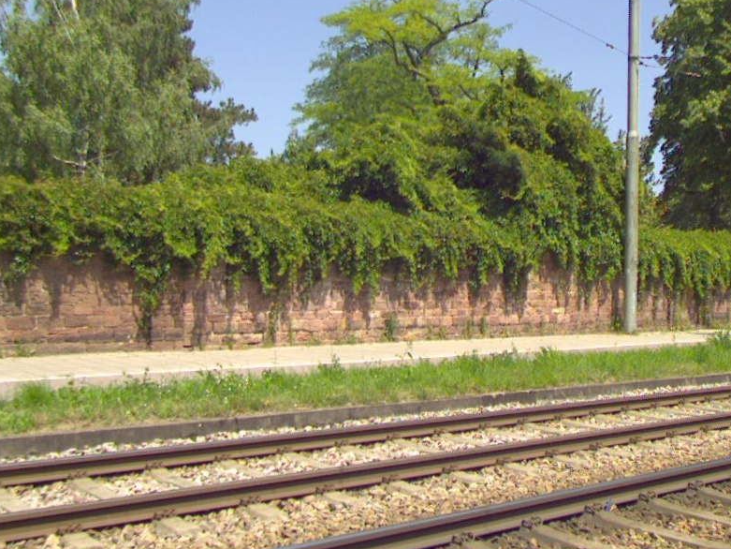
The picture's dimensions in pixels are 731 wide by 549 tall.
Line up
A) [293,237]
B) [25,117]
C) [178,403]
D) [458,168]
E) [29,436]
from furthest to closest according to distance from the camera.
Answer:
[25,117], [458,168], [293,237], [178,403], [29,436]

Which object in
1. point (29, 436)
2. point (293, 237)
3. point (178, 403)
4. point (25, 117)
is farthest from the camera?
point (25, 117)

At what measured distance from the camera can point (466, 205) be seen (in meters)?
19.9

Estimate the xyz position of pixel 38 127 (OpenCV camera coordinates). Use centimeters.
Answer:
(-971, -417, 2792)

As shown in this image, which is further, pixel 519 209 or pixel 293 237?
pixel 519 209

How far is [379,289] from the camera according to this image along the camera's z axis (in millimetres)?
17947

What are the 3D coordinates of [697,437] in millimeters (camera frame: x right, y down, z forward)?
(3391, 1606, 9371)

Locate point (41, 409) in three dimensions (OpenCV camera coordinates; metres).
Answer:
(-2.92, 1.18, 8.47)

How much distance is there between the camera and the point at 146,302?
14717 millimetres

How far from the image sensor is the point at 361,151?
19.1 meters

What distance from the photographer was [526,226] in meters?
20.5

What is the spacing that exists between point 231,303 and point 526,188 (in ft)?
25.6

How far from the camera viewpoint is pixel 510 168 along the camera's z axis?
66.9 ft

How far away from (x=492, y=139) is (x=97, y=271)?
32.3 ft

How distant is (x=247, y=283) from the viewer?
53.0 feet

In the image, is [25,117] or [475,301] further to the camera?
[25,117]

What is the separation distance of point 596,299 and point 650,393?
37.0 ft

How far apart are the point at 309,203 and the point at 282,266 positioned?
1325 mm

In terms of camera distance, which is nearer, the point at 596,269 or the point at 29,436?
the point at 29,436

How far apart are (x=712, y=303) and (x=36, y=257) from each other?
19.5 meters

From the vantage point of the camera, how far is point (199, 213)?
15.0m

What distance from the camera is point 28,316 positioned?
45.2ft

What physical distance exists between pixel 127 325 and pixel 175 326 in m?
0.76
